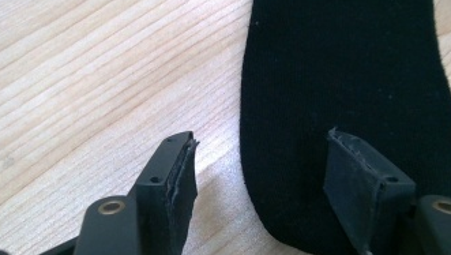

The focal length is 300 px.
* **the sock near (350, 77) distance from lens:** 0.12 m
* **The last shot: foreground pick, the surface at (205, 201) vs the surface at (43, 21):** The surface at (205, 201)
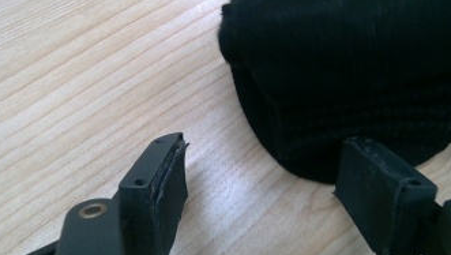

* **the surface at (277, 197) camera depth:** 0.11 m
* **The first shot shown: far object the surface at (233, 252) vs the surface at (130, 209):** The surface at (233, 252)
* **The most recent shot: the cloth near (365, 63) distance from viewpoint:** 0.08 m
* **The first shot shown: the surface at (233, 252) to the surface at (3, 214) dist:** 0.10 m
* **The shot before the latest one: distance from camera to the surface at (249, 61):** 0.13 m
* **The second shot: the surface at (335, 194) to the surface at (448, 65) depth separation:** 0.03 m
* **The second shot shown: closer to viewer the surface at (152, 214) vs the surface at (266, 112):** The surface at (152, 214)
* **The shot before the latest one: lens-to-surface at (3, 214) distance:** 0.12 m
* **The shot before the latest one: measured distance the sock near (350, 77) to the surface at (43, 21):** 0.16 m
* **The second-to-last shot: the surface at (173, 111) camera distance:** 0.13 m
